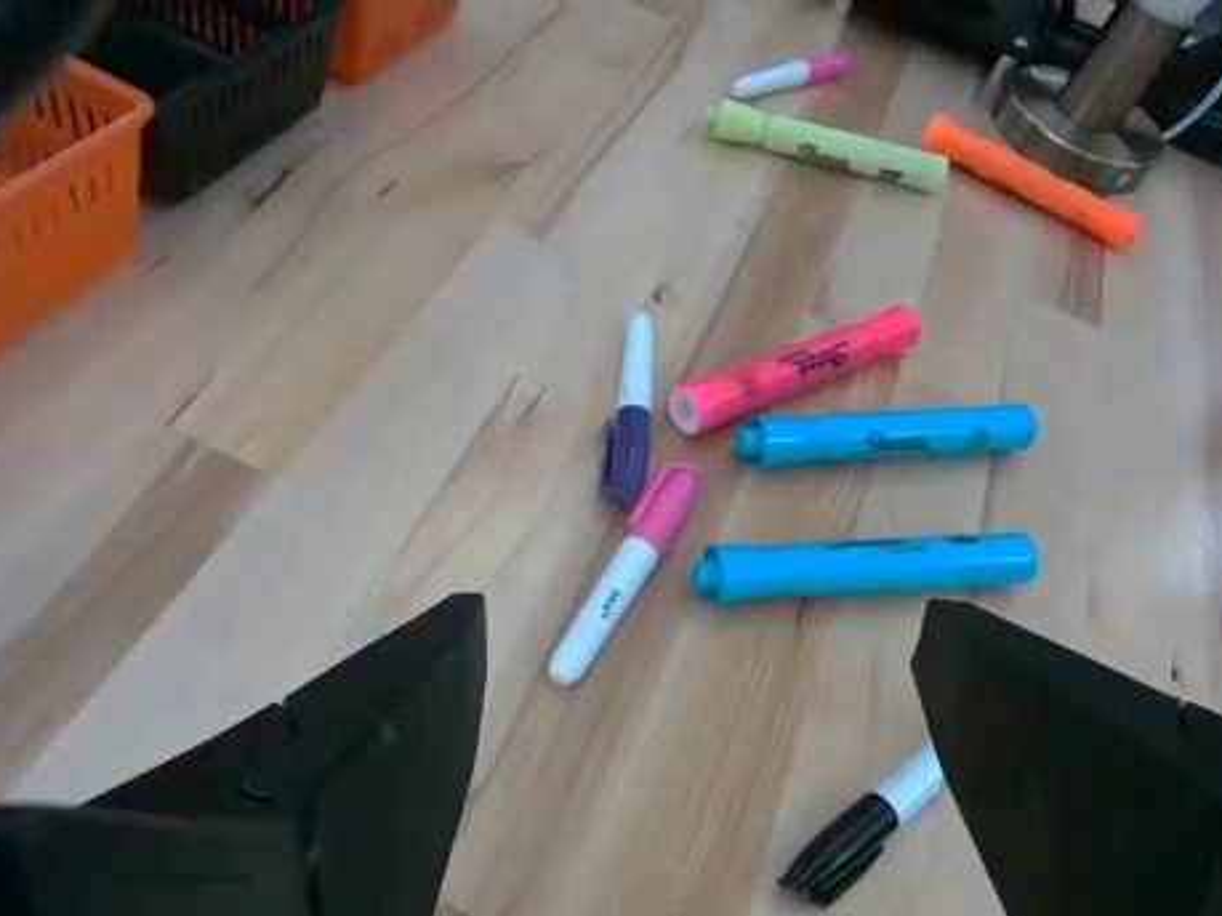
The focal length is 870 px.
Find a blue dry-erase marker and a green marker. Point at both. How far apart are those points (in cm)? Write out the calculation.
Blue dry-erase marker: pixel (933, 563), depth ≈ 28.1 cm
Green marker: pixel (831, 147), depth ≈ 42.1 cm
Gap across the image ≈ 19.1 cm
Depth gap = 42.1 − 28.1 = 14.0 cm
Distance = √(gap across the image² + depth gap²) = √(19.1² + 14.0²) = 23.7 cm
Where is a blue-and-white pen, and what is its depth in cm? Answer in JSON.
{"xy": [626, 464], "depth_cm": 28.4}
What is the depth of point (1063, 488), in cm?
33.8
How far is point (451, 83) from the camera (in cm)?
40.1
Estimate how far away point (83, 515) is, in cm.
24.3
